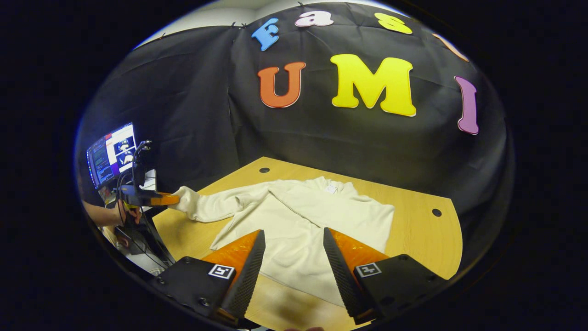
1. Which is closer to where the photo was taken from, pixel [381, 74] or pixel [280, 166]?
That would be pixel [381, 74].
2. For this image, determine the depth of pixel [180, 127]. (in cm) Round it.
Roughly 77 cm from the viewpoint.
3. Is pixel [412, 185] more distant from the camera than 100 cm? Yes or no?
no
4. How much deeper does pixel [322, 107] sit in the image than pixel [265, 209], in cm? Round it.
Something like 13 cm.
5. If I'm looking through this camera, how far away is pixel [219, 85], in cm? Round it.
Somewhere near 75 cm.
